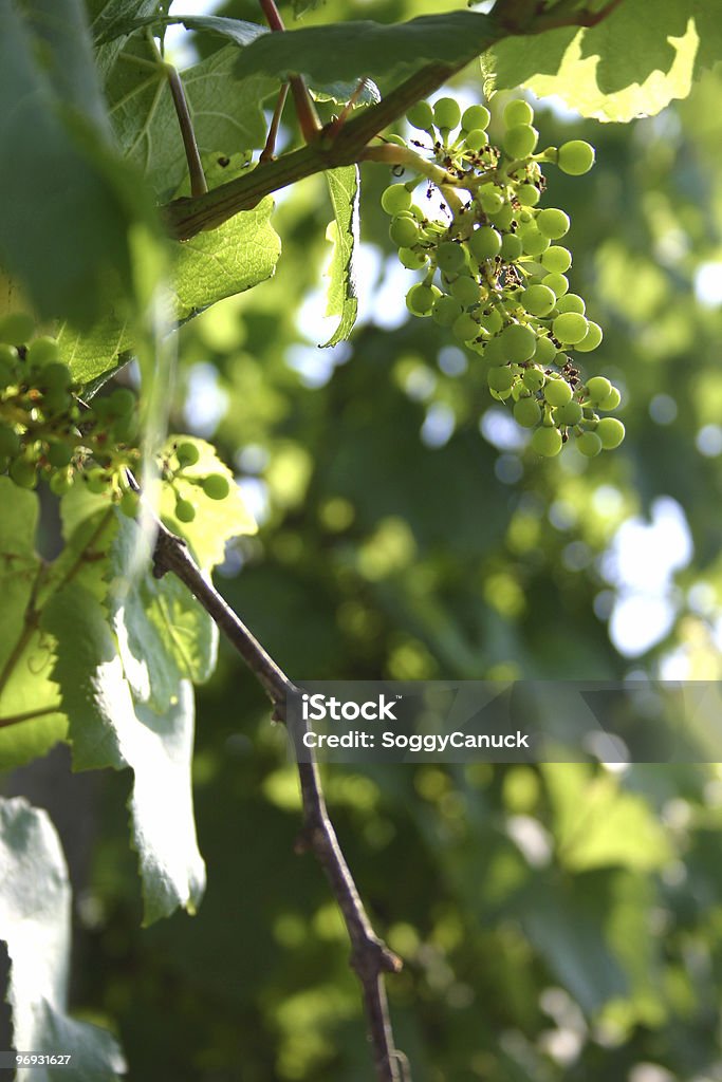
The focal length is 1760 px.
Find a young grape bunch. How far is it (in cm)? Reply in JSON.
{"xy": [504, 269], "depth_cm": 46.6}
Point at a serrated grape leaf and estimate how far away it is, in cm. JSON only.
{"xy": [131, 747], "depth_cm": 52.0}
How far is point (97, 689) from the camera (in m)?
0.51
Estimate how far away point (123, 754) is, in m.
0.51
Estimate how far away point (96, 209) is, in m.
0.33
